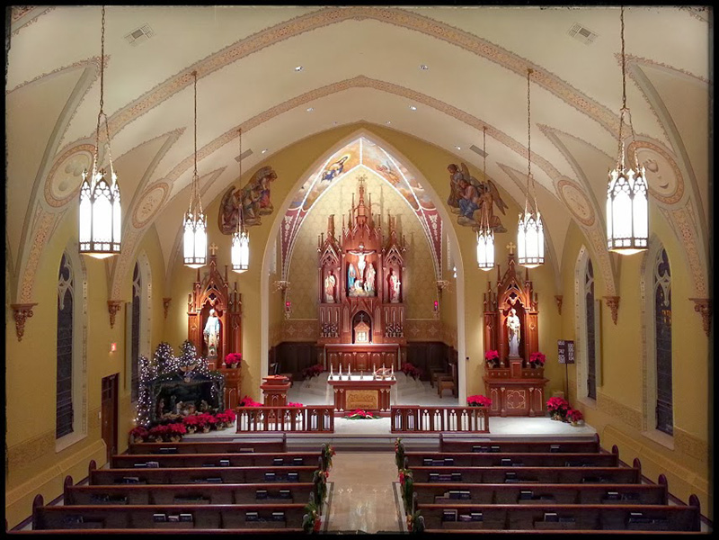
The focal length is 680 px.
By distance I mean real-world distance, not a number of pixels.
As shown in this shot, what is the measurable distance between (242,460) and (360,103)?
9.78 m

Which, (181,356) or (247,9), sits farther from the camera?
(181,356)

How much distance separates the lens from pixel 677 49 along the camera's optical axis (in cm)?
878

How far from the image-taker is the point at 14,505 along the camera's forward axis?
11.3m

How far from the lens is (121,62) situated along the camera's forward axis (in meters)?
10.4

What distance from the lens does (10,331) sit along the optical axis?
11.3m

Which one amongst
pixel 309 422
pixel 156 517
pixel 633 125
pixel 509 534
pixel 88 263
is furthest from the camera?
pixel 309 422

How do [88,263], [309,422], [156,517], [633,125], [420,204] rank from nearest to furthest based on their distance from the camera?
[156,517] < [633,125] < [88,263] < [309,422] < [420,204]

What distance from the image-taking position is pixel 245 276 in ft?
68.0

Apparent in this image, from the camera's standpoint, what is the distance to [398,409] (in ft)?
58.2

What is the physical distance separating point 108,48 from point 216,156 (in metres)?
7.90

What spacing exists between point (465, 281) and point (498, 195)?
278 cm

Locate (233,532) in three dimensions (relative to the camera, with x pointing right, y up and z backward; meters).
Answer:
(-1.52, -3.16, -8.18)

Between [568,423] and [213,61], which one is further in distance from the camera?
[568,423]

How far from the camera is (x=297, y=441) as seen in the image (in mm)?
17453

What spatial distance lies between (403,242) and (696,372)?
51.0ft

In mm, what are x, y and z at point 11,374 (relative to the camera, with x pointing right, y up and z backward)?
(-5754, -1730, -11211)

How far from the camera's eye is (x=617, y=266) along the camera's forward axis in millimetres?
15938

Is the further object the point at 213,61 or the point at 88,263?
the point at 88,263

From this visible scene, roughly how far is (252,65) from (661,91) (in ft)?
23.9

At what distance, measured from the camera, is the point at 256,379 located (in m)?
20.4

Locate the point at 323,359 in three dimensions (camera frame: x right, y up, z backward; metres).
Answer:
(-1.41, -3.46, -26.27)

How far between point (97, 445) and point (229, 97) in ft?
27.6
